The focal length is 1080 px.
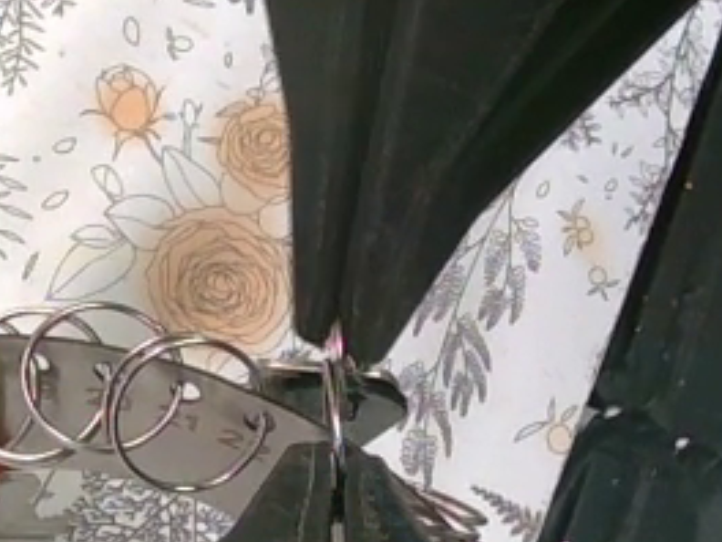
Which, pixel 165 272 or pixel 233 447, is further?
pixel 165 272

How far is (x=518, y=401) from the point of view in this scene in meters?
0.299

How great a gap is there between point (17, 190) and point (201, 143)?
0.050 m

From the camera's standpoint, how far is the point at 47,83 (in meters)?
0.287

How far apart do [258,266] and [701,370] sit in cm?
13.8

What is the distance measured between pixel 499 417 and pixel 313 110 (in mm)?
179

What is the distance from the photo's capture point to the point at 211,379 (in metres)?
0.151

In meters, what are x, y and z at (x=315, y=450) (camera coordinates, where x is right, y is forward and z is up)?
(-0.006, 0.143, -0.024)

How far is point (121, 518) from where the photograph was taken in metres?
0.256

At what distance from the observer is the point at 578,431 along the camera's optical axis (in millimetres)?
303

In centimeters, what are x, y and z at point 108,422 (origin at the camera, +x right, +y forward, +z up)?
(-3.6, 15.3, -2.2)

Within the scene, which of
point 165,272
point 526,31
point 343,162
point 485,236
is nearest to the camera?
point 526,31

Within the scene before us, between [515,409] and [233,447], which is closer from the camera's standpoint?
[233,447]

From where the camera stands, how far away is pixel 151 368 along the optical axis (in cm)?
15.1

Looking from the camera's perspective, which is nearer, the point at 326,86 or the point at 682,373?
the point at 326,86

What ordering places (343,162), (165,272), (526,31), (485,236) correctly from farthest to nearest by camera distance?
(485,236) → (165,272) → (343,162) → (526,31)

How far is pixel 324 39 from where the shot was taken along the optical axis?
0.126 metres

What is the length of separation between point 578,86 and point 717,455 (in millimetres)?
194

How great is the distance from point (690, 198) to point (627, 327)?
52 millimetres

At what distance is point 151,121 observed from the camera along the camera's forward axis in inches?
11.51

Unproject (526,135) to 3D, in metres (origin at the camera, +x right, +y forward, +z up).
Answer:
(0.024, 0.156, 0.019)

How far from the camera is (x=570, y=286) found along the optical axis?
316 mm

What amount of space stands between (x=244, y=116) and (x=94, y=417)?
161 mm
